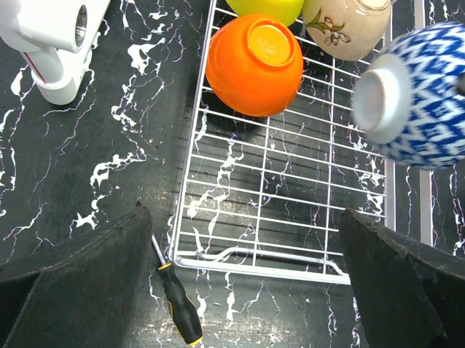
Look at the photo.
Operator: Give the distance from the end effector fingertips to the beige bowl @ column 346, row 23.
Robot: 0.323 m.
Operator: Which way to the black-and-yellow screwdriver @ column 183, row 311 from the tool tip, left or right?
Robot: Left.
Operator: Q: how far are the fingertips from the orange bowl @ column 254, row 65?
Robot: 0.207 m.
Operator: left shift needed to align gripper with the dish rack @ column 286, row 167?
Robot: No.
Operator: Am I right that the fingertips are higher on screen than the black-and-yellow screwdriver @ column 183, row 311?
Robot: Yes.
